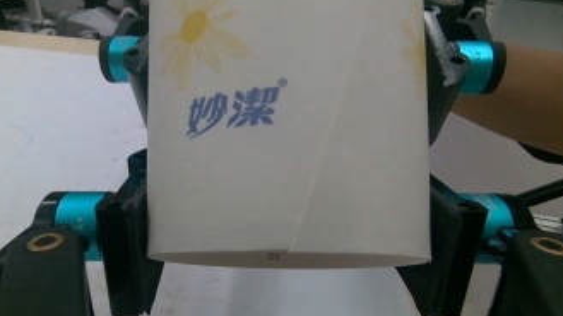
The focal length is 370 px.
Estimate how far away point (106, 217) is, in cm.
7.6
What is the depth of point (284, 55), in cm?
6.4
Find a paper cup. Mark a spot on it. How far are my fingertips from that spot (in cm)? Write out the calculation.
Where the fingertips would meet: at (271, 193), depth ≈ 11.4 cm
Paper cup: at (288, 146), depth ≈ 6.4 cm
Forward = object depth − fingertip depth = 6.4 − 11.4 = -5.0 cm
Right of the fingertips ≈ -0.1 cm
Down from the fingertips ≈ -1.1 cm
Distance = √(forward² + right² + down²) = √((-5.0)² + (-0.1)² + (-1.1)²) = 5.1 cm
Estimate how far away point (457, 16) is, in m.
0.116
